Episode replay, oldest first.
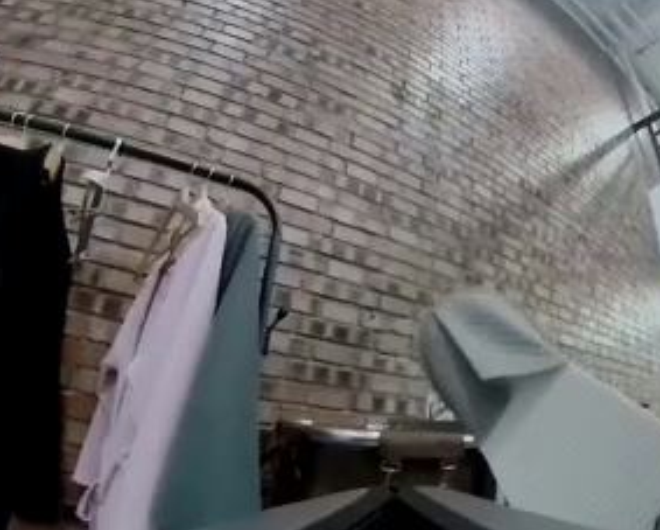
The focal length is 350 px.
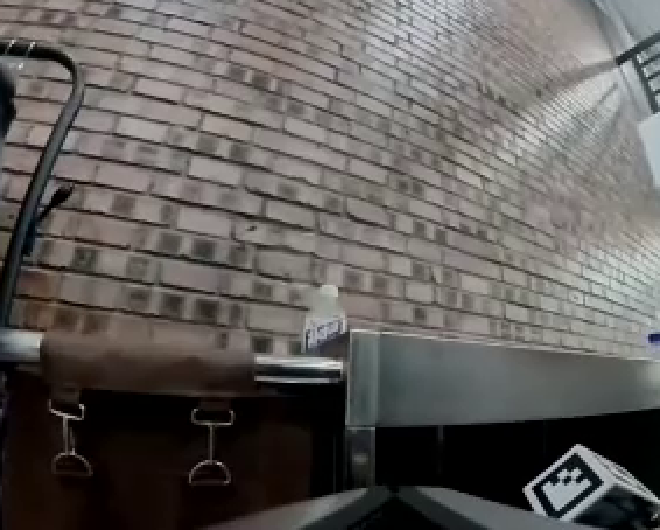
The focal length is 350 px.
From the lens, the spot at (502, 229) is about 1065 millimeters away.
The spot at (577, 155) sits 1471 millimeters from the camera.
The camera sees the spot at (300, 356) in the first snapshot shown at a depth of 904 millimeters.
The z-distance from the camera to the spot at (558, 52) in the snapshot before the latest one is 2422 millimeters.
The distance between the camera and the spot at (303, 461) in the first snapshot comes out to 502 millimeters.
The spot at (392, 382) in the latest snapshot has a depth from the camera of 267 millimeters.
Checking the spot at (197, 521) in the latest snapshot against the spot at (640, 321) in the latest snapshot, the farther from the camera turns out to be the spot at (640, 321) in the latest snapshot.
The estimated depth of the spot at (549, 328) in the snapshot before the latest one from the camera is 1296 millimeters.
